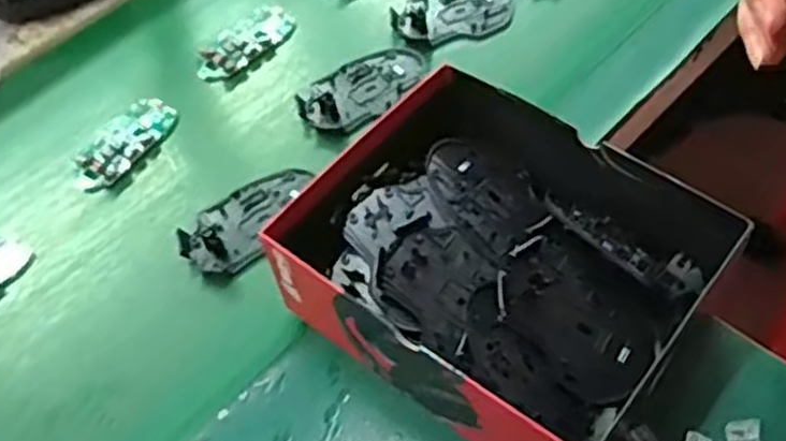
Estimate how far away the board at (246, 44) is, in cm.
70.9
